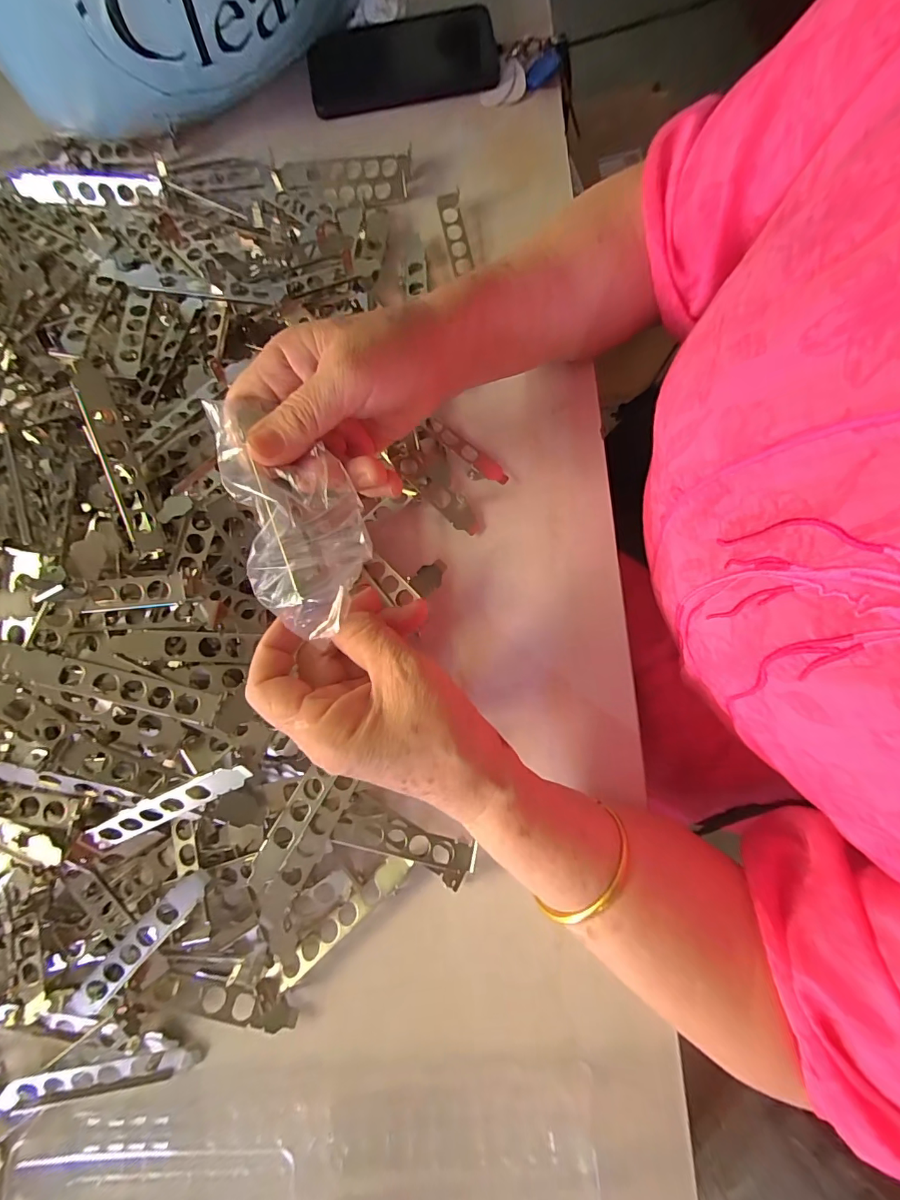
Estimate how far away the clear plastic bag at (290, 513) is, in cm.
22.5
